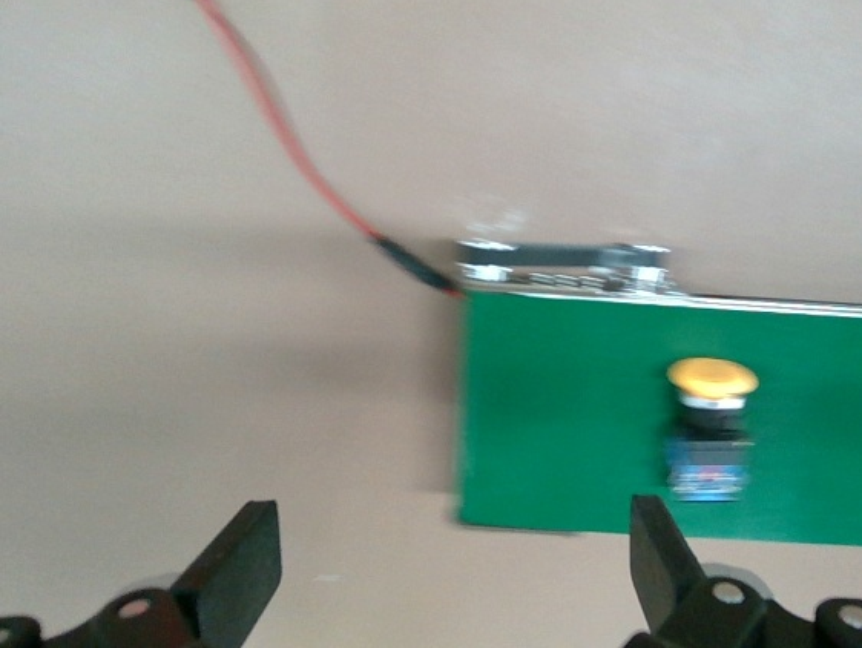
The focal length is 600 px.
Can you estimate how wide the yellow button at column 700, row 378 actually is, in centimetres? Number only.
2.3

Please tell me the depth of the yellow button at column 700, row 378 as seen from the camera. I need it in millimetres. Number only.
341

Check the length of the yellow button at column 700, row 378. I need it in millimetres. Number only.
51

